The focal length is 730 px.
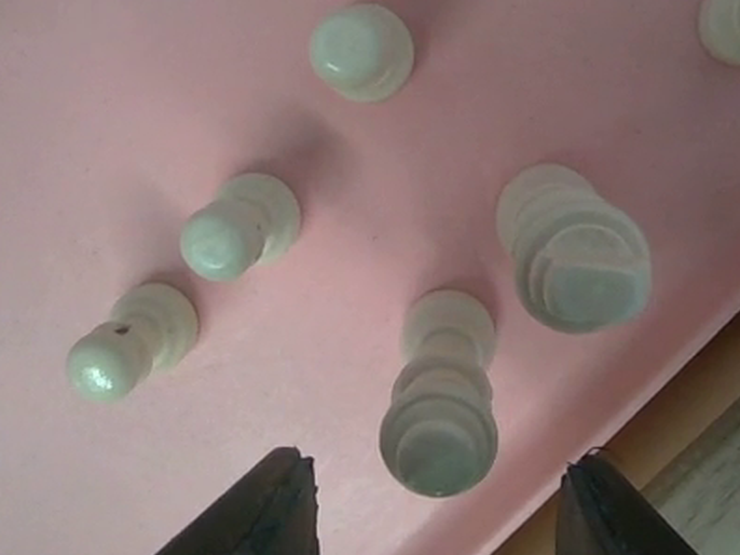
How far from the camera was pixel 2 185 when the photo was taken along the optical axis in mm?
142

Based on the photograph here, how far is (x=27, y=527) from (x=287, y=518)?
0.107 m

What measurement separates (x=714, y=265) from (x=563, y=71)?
0.144ft

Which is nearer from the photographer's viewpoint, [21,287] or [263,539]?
[263,539]

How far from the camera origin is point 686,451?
0.385 ft

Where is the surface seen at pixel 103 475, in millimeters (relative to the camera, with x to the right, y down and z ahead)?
(-54, 40, 156)

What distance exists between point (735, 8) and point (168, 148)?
100mm

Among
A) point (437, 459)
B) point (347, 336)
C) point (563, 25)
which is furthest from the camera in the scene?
point (347, 336)

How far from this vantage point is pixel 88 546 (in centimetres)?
16.1

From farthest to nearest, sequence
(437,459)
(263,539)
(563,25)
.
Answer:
(563,25) > (437,459) > (263,539)

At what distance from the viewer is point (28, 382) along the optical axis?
6.00 inches

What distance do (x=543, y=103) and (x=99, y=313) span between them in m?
0.093

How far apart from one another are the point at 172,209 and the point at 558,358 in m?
0.077

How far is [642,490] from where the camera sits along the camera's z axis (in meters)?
0.121

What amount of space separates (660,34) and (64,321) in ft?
0.404

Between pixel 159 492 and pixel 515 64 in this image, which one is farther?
pixel 159 492

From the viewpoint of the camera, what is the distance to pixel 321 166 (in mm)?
133

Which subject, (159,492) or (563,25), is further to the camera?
(159,492)

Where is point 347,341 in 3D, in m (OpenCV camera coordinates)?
(-0.004, 0.012, 0.141)

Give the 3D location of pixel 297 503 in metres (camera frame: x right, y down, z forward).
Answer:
(-0.008, 0.025, 0.083)

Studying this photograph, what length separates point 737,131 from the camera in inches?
4.76

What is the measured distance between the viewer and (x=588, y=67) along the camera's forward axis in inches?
4.80

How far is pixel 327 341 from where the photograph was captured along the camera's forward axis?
14.2 centimetres
